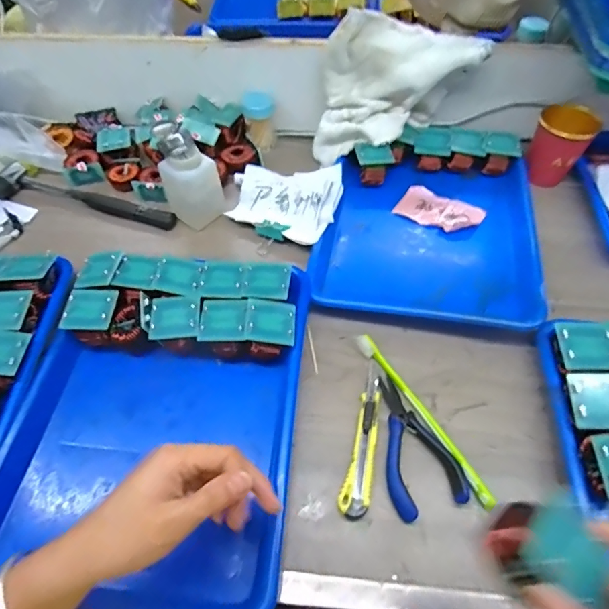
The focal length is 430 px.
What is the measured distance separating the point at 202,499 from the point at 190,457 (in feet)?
0.088

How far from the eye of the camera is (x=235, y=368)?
437mm

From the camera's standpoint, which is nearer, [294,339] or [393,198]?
[294,339]

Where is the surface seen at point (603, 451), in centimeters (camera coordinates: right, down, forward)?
(23.2, 11.4, 33.2)

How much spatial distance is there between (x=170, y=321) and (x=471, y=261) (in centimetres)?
35.5

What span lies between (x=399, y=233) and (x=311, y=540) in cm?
37.2

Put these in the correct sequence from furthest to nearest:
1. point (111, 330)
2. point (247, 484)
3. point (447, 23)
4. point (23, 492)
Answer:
point (447, 23) > point (111, 330) > point (23, 492) > point (247, 484)

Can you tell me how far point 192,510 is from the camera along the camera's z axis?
25.2 cm

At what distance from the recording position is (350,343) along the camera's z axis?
450mm

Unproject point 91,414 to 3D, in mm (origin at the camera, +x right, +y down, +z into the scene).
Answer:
(-206, 106, 414)

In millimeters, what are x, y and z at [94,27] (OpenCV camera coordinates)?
(-321, -424, 656)

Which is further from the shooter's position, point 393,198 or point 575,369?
point 393,198

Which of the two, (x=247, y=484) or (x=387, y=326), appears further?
(x=387, y=326)

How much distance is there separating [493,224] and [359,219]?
0.560 feet

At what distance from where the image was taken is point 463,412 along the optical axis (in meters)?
0.408

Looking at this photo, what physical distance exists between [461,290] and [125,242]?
1.379 feet

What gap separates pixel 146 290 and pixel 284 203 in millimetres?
215

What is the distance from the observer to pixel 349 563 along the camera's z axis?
33.9cm

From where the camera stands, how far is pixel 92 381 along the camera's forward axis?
0.432m

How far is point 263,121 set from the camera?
63.3cm

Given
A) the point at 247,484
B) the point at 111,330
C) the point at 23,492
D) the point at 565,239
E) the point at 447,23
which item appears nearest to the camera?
the point at 247,484

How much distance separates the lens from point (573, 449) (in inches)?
13.98

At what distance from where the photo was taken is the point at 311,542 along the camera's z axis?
347 mm
